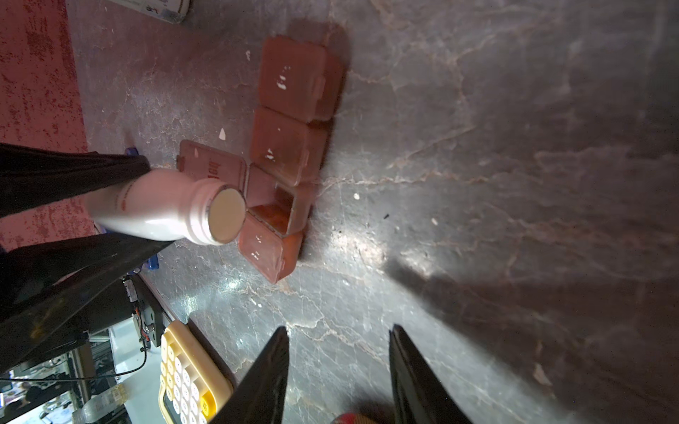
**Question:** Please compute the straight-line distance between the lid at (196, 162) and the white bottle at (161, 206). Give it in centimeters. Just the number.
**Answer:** 3.6

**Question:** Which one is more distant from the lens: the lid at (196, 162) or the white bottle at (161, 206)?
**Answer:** lid

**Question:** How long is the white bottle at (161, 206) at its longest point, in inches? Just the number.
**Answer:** 3.0

